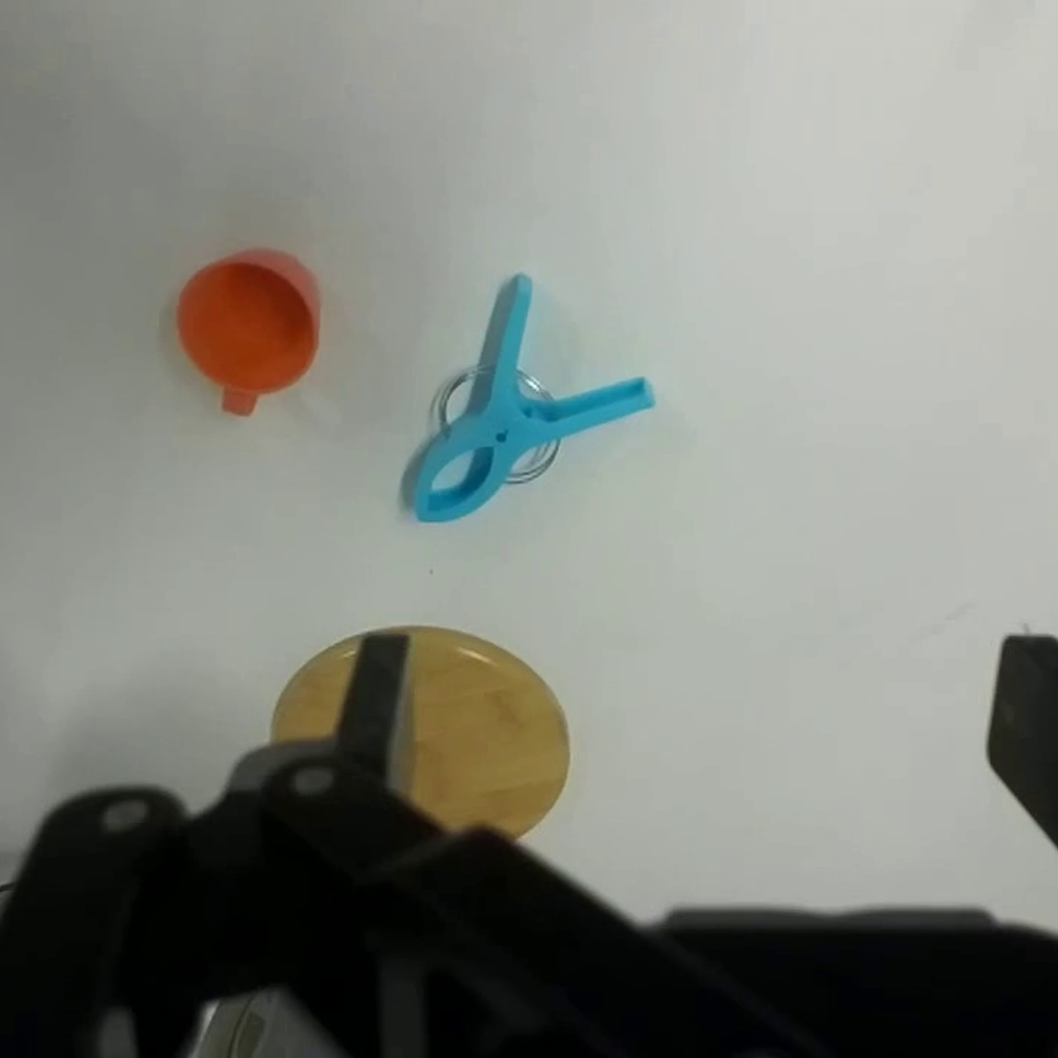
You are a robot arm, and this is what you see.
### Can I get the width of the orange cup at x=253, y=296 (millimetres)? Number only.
61

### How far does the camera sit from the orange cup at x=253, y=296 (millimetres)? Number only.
439

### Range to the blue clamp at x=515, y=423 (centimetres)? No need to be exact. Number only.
48

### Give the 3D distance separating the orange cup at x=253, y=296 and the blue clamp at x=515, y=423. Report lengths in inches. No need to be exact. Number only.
5

